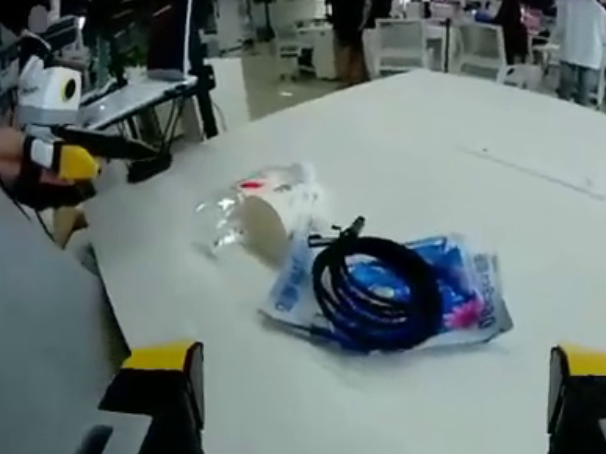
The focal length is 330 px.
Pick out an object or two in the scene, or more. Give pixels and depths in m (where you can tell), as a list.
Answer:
- stand (147, 96): 0.559 m
- blue packet (479, 296): 0.250 m
- coiled black cable (368, 279)
- cup (273, 215): 0.348 m

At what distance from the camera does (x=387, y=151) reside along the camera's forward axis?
548 millimetres

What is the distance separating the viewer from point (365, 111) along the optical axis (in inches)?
28.84

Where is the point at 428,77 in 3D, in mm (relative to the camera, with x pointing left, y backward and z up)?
(-419, -1006, 522)

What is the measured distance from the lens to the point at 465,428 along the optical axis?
0.607 feet

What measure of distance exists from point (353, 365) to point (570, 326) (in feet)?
0.670

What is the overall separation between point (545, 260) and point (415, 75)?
0.952 meters

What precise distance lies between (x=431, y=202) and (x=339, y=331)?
237mm

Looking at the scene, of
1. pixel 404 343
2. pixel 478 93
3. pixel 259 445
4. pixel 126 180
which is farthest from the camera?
pixel 478 93

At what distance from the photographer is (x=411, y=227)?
1.231 ft

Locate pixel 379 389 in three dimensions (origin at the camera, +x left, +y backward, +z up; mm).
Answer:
(-53, -229, -126)

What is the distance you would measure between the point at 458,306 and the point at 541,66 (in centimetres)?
308.4

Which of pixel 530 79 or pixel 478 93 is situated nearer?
pixel 478 93

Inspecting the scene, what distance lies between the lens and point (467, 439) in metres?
0.178

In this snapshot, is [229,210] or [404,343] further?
[229,210]

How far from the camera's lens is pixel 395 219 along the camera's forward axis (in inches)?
15.46

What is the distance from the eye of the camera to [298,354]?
26.7cm

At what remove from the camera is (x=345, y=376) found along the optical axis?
243 mm
